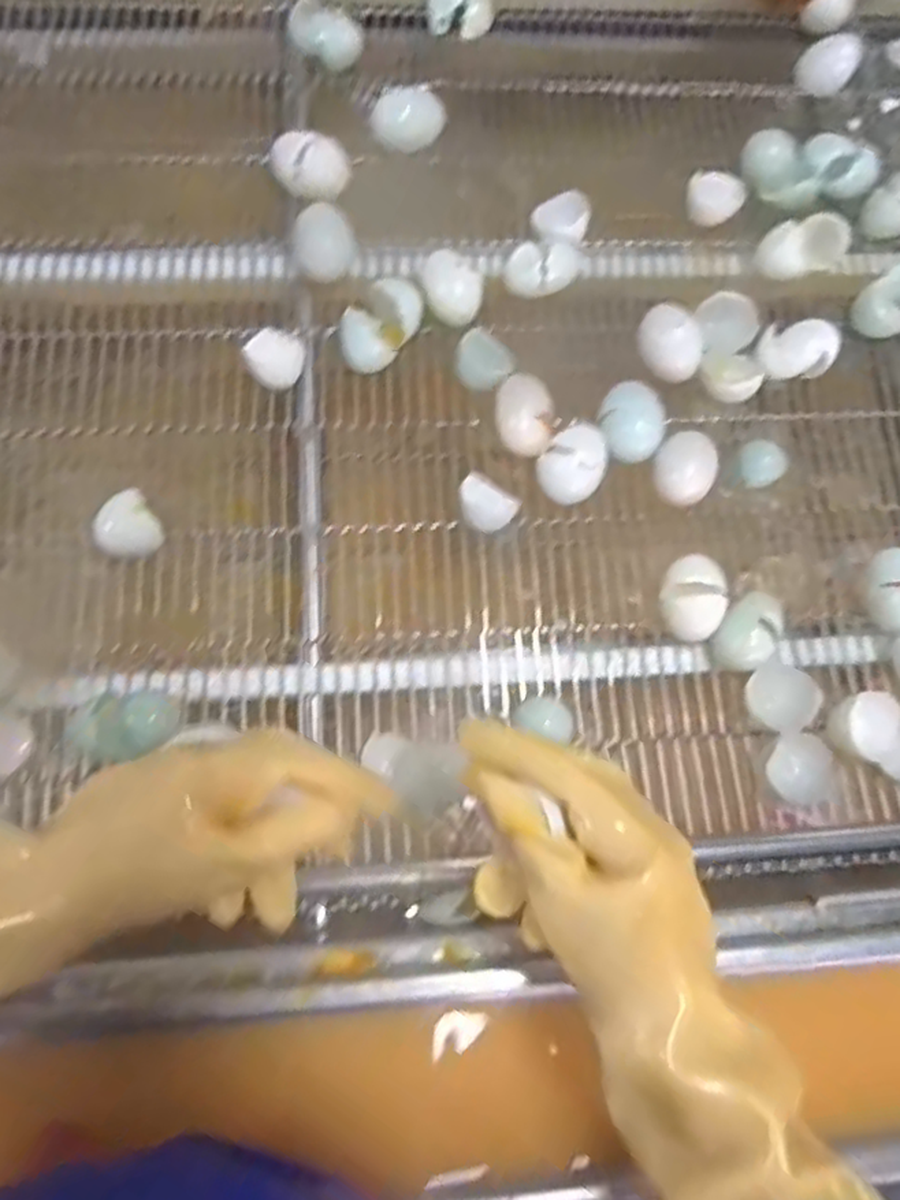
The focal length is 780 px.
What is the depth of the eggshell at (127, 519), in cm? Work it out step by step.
Opposite edges: (91, 527), (163, 527)
Actual size ~ 5.0 cm
Size in pixels = 163 - 91 = 72 px
Distance = focal length * actual size / size in pixels = 780 * 5.0 / 72 = 54.2 cm
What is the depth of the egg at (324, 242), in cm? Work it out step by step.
Opposite edges: (323, 202), (323, 283)
Actual size ~ 6.4 cm
Size in pixels = 283 - 202 = 81 px
Distance = focal length * actual size / size in pixels = 780 * 6.4 / 81 = 61.6 cm
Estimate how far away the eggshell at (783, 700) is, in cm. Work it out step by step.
Opposite edges: (744, 696), (823, 696)
Actual size ~ 5.4 cm
Size in pixels = 823 - 744 = 79 px
Distance = focal length * actual size / size in pixels = 780 * 5.4 / 79 = 53.3 cm
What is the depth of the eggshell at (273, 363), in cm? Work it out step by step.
Opposite edges: (240, 353), (305, 353)
Actual size ~ 4.9 cm
Size in pixels = 305 - 240 = 65 px
Distance = focal length * actual size / size in pixels = 780 * 4.9 / 65 = 58.8 cm
